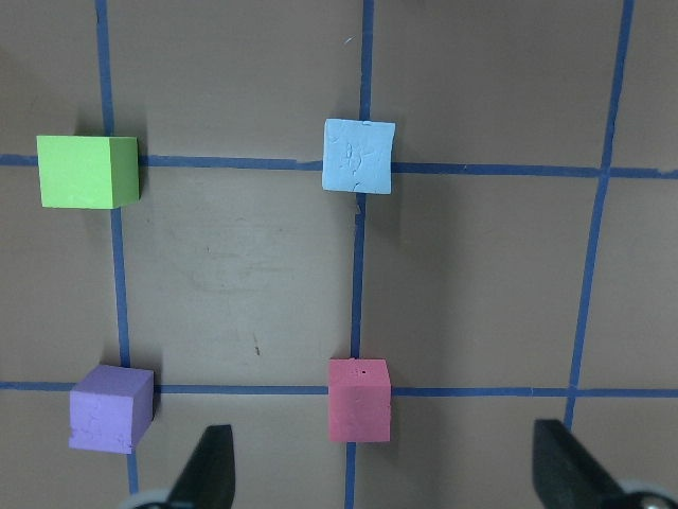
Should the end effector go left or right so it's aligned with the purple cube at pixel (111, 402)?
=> Left.
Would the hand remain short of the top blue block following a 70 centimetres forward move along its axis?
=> No.
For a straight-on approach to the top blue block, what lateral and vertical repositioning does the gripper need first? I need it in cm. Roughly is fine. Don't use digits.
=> Left zero centimetres / up eleven centimetres.
